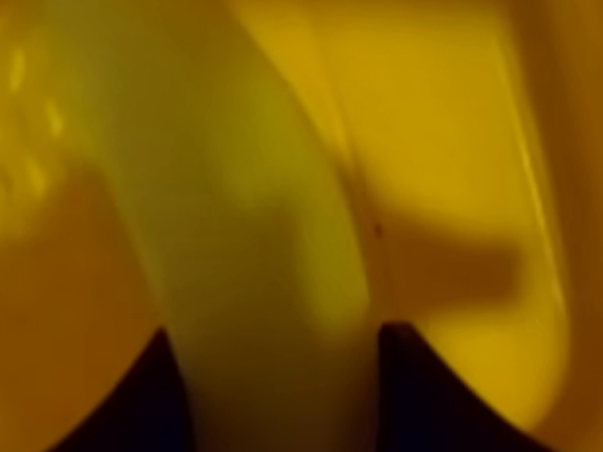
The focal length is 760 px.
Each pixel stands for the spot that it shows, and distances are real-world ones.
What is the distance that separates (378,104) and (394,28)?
0.02 meters

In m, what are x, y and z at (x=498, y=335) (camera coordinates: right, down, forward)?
(0.055, 0.031, 0.206)

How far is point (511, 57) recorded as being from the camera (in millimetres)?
201

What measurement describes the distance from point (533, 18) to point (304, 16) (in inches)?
2.52

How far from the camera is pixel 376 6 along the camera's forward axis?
19.9 cm

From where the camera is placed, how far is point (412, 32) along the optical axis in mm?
200

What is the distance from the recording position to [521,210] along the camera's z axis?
0.20 meters

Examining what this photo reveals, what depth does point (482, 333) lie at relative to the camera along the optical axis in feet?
0.68

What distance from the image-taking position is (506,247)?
0.667ft

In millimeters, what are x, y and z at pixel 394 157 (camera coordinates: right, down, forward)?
(25, -18, 202)

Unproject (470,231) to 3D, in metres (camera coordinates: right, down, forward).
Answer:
(0.046, 0.002, 0.203)

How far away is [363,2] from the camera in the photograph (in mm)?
199

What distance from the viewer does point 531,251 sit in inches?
8.07

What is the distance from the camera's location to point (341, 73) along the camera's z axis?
20.1cm
